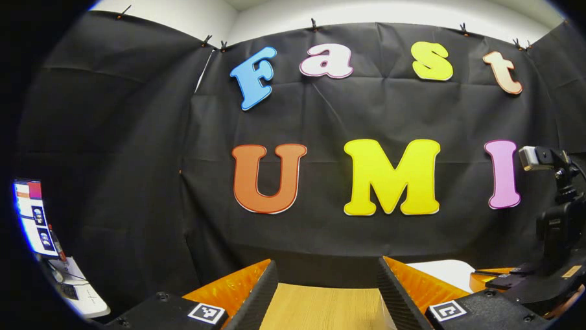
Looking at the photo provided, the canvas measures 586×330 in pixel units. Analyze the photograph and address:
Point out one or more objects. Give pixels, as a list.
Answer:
- bin (452, 270)

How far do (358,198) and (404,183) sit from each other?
164 mm

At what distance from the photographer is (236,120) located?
768mm

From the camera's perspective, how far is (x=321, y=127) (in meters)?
0.687

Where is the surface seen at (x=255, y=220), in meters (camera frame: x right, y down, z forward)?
(-0.136, 0.218, 0.689)

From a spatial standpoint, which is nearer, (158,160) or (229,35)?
(158,160)

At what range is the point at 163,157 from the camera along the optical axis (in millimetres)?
639

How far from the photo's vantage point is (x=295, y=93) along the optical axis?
73.0cm

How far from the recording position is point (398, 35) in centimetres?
64.6

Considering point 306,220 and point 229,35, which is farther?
point 229,35

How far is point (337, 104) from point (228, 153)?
0.445 metres

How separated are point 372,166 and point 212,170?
566 mm

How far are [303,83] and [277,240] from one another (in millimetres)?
654

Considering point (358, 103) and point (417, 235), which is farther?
point (358, 103)

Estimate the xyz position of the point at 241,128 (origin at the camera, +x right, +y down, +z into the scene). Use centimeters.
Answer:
(-20.0, -15.6, 75.8)

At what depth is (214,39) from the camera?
32.02 inches

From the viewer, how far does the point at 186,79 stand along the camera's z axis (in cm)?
71.0

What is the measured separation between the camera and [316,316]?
1.446ft
